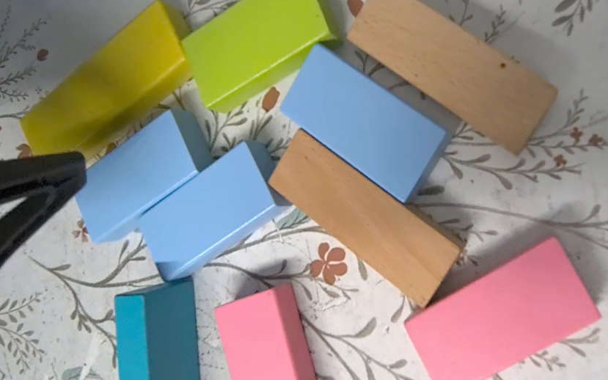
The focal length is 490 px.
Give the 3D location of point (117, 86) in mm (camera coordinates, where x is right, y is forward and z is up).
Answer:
(-78, 232, 42)

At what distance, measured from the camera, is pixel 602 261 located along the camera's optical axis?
6.14 inches

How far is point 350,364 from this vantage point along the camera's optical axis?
19.8 centimetres

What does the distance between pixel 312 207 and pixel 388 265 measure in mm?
36

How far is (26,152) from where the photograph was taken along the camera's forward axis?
0.275 metres

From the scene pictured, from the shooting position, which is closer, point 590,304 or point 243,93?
point 590,304

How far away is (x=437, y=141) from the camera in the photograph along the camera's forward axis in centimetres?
16.8

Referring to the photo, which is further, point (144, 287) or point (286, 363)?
point (144, 287)

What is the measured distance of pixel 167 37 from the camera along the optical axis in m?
0.221

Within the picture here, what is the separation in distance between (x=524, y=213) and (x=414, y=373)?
7.1 cm

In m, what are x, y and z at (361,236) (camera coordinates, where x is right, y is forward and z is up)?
(0.022, 0.182, -0.016)

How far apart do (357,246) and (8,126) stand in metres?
0.198

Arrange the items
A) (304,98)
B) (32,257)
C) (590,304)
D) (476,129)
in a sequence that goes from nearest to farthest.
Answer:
(590,304) < (476,129) < (304,98) < (32,257)

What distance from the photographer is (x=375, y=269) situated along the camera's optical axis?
0.180m

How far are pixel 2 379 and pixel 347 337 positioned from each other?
18.6 centimetres

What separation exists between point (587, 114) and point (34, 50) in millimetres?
260

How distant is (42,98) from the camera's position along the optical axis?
0.250 metres

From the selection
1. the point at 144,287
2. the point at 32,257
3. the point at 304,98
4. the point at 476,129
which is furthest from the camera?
the point at 32,257

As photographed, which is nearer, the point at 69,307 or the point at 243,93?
the point at 243,93

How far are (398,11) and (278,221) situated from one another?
0.307 ft

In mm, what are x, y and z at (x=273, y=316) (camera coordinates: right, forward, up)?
(-10, 197, -46)

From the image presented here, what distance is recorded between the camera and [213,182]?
21.0 cm

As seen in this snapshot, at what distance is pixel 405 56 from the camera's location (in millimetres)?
175
